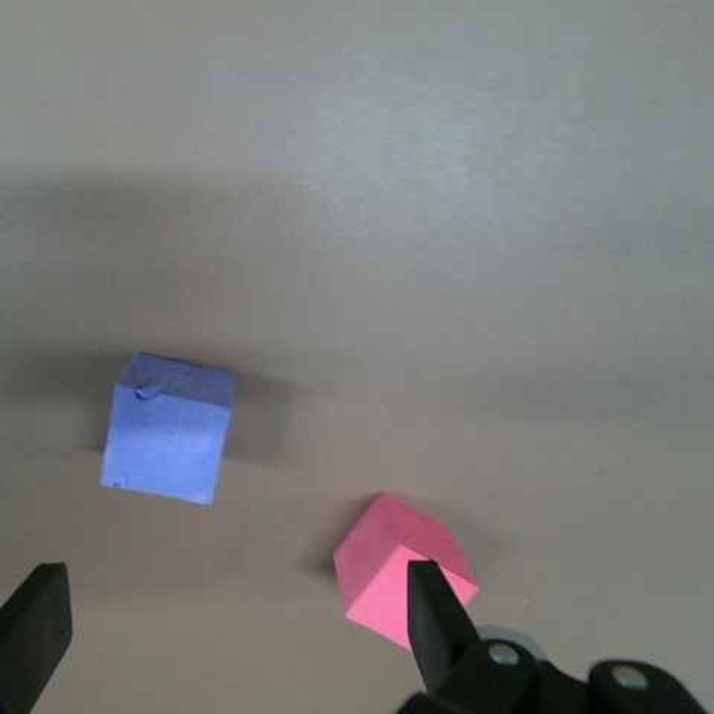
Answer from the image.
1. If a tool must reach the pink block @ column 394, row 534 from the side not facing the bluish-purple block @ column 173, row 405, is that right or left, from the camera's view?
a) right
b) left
a)
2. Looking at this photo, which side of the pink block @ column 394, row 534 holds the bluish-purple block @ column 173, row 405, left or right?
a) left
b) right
a)
